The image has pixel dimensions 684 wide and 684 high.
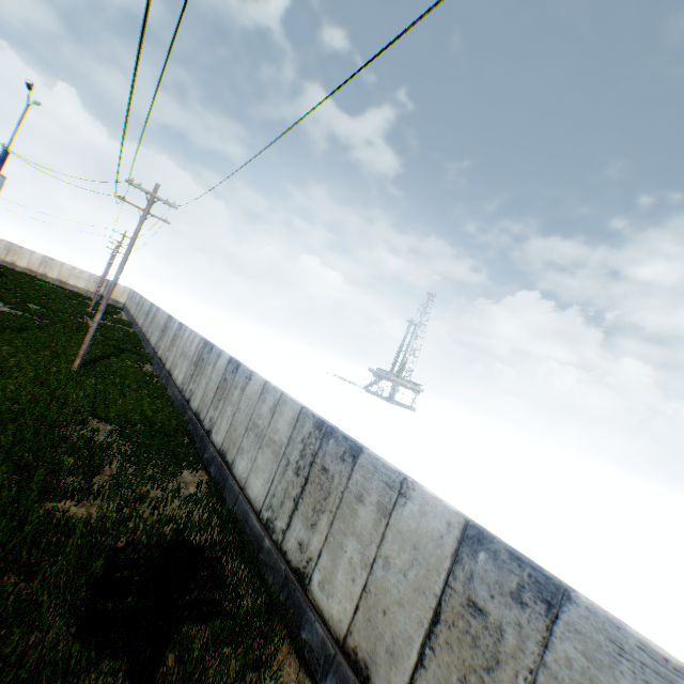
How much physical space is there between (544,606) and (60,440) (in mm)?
11588

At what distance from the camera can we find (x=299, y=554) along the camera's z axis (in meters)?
7.04

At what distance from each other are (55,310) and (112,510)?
3015cm

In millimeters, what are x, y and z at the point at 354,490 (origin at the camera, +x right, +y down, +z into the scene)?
(235, 2827, 6531)

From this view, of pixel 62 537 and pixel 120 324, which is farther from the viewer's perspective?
pixel 120 324

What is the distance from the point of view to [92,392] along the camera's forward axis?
13992 millimetres

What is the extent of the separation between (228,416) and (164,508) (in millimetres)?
3748

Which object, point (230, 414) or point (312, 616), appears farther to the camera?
point (230, 414)

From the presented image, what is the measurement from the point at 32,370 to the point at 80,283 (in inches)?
2040

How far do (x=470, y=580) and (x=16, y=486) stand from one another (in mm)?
8618

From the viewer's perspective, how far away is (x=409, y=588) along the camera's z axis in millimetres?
5090

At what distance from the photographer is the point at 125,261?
16375mm

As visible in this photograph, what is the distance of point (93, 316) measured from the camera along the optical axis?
35250 mm

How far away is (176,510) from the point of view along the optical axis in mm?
9000

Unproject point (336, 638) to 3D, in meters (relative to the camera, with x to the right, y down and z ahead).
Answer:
(-0.10, 4.97, 5.73)

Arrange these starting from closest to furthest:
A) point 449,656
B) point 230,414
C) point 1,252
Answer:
point 449,656, point 230,414, point 1,252

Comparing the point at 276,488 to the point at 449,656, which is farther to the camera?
the point at 276,488

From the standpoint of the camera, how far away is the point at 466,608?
175 inches

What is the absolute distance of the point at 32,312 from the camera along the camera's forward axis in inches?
984

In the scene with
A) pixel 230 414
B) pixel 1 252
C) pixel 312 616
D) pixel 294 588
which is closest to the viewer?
pixel 312 616

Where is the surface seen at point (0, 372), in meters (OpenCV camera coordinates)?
(-12.16, 1.08, 12.18)

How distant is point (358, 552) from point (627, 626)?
12.2 ft

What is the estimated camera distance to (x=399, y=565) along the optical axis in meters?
5.34
